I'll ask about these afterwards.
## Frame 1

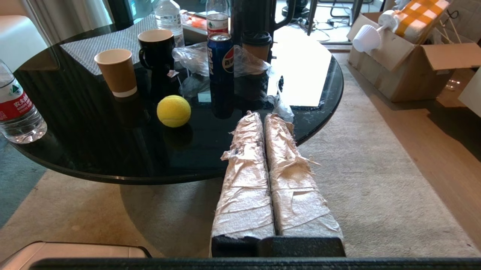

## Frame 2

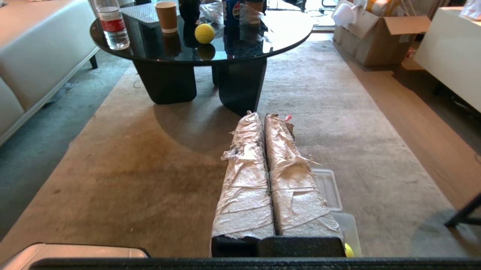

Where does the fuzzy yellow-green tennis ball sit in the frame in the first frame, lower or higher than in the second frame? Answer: lower
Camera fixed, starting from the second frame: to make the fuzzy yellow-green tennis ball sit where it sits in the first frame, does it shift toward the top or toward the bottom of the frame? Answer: toward the bottom
